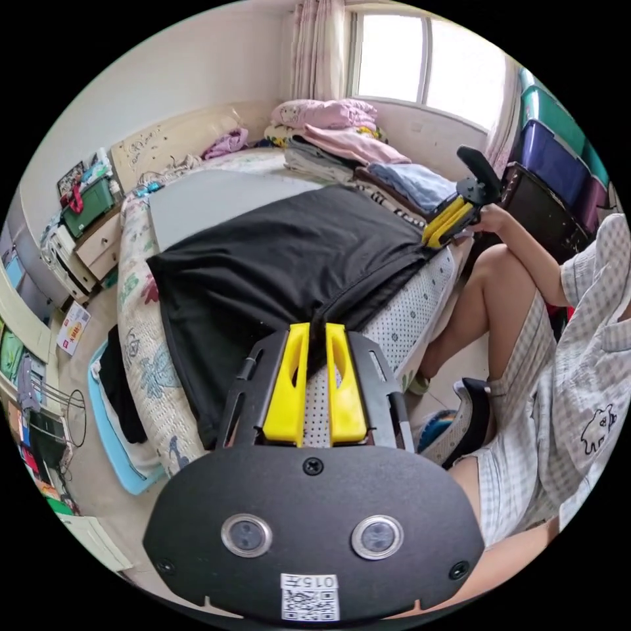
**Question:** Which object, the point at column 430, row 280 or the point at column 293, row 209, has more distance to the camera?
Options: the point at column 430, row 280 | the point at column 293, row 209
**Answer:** the point at column 293, row 209

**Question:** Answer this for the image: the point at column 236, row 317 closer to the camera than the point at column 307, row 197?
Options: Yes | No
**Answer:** Yes

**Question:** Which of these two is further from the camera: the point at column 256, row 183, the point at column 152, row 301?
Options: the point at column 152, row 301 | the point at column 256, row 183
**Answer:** the point at column 256, row 183

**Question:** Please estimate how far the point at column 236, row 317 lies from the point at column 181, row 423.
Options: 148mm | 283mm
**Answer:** 148mm

